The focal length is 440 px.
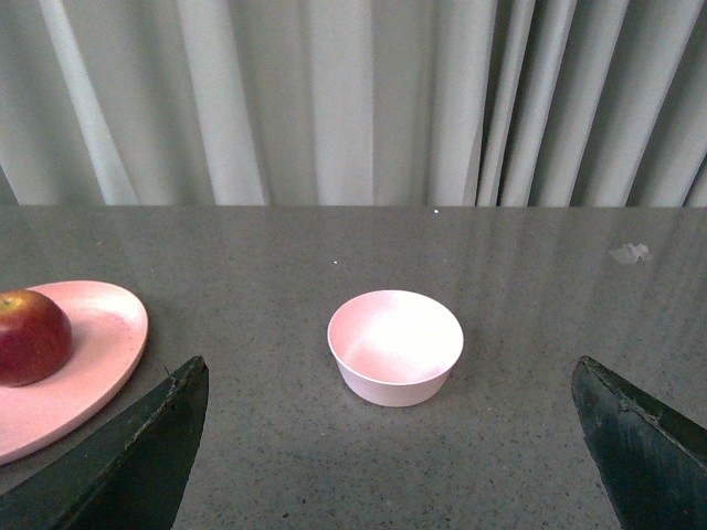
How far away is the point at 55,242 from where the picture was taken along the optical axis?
2.077ft

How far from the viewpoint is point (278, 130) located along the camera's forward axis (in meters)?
0.691

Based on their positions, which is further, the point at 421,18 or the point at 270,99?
the point at 270,99

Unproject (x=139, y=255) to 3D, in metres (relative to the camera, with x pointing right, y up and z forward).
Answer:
(-0.292, 0.020, 0.598)

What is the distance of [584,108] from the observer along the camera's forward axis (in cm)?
60.6

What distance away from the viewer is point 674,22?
1.775 ft

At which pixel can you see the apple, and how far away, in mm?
(30,336), 379 mm

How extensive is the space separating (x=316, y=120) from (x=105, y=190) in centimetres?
38.4

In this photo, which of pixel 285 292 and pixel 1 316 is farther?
pixel 285 292

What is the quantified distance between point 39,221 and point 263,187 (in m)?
0.357

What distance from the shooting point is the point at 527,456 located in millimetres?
339

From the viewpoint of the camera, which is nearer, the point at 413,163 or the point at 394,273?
the point at 394,273

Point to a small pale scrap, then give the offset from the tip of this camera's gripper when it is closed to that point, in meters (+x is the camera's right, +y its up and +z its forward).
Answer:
(631, 254), offset (0.370, 0.044, 0.493)

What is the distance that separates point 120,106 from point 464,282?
21.72 inches

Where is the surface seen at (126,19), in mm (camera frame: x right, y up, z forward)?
(-308, 340, 590)

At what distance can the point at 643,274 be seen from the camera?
55.3 cm

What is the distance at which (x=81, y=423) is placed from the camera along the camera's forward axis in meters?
0.356

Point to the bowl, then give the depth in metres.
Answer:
(394, 345), 0.448 metres

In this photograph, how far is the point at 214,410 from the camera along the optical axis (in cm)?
37.7

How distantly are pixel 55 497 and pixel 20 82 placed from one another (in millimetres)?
810
